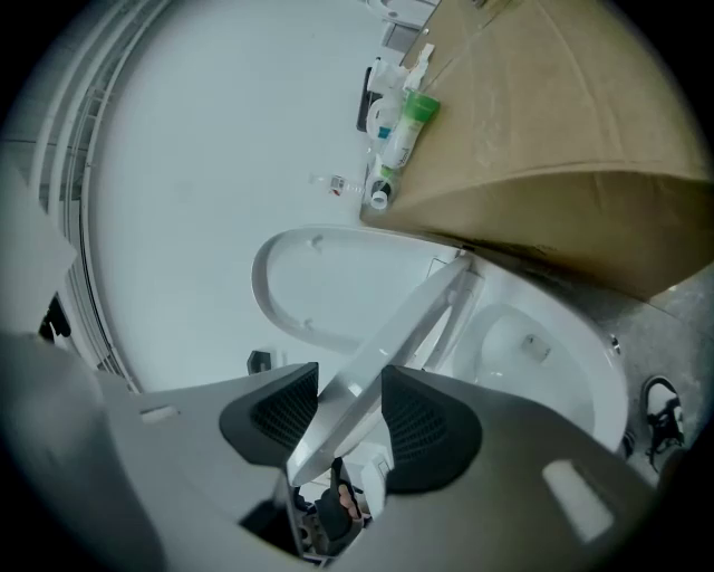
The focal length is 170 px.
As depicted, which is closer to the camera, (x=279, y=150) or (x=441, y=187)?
(x=441, y=187)

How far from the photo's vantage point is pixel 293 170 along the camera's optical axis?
0.554 metres

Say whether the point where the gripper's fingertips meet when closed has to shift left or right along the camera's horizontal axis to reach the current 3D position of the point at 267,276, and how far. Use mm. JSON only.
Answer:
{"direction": "left", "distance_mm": 249}

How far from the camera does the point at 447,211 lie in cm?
22.6

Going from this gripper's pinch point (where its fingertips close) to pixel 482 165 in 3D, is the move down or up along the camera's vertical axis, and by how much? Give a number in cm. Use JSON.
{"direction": "up", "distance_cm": 17.0}

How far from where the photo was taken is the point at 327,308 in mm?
491

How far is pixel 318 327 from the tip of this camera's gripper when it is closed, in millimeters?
430

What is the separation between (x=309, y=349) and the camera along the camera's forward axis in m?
0.828

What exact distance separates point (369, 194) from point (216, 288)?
0.760 m

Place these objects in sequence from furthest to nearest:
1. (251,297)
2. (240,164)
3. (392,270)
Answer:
(251,297), (240,164), (392,270)

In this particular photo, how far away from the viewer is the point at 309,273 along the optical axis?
0.453m

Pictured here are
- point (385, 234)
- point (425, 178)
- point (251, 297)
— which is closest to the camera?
point (425, 178)

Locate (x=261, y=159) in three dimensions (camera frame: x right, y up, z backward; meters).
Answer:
(-0.360, 0.482, -0.517)

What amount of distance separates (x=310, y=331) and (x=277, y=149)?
68.8 cm

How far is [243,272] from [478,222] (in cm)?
79.2

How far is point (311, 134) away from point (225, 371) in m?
1.281

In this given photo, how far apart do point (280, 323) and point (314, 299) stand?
0.136 metres

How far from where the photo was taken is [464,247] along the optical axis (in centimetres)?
35.6

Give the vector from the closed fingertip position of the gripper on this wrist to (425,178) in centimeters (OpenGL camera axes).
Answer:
(11.8, 21.7, -12.0)

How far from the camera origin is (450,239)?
36.8cm

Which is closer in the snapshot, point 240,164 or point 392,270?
point 392,270

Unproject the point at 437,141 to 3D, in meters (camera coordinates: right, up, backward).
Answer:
(0.126, 0.215, -0.195)

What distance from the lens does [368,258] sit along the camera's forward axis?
429 mm

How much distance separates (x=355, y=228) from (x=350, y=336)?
1.083 ft

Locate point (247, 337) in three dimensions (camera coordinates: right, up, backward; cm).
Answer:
(-54.4, -27.6, -74.8)

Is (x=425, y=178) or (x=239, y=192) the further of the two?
(x=239, y=192)

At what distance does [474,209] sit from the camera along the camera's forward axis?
0.583 ft
